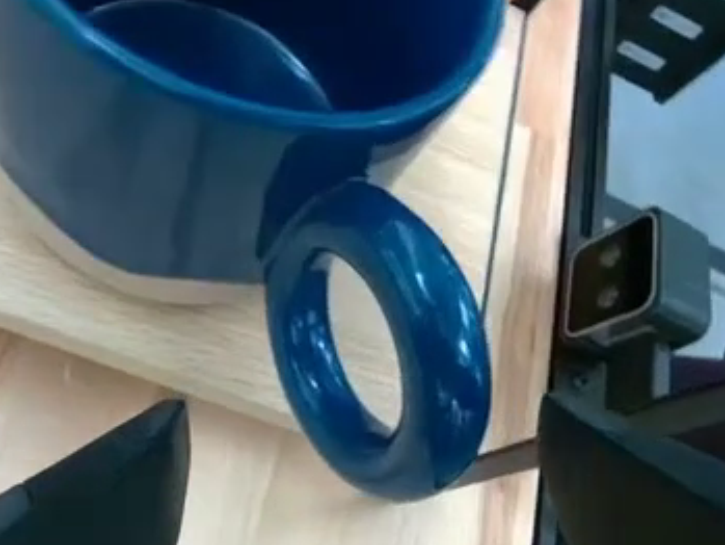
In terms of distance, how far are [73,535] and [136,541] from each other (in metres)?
0.017

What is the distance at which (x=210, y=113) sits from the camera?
0.341ft

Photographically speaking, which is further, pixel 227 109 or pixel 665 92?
pixel 665 92

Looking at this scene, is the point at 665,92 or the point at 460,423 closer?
the point at 460,423

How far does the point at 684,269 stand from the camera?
251 mm

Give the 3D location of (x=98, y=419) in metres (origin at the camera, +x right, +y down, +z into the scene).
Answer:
(-0.081, 0.045, 0.198)

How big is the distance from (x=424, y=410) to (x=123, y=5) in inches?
6.08

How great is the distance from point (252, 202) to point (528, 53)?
0.886ft

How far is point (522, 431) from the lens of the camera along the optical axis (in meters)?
0.260

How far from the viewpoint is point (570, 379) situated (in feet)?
0.903

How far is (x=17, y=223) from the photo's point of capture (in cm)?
16.9

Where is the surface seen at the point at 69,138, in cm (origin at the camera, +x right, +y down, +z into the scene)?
(-5.4, -2.4, 11.9)

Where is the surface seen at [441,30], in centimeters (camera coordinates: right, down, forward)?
(1.7, -5.4, 15.7)

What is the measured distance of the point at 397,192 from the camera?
0.224 metres

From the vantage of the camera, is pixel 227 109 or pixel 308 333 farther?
pixel 308 333

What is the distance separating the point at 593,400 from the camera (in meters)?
0.274

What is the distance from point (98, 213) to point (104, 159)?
2.2 cm

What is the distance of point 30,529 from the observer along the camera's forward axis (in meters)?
0.060

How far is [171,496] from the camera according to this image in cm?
9.0

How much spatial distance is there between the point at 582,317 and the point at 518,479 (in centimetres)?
6.7

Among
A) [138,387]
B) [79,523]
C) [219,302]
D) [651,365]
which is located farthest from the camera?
[651,365]

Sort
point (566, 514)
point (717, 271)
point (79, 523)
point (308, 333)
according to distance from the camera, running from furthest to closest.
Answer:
point (717, 271), point (308, 333), point (566, 514), point (79, 523)

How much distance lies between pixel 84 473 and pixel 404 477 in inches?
2.72
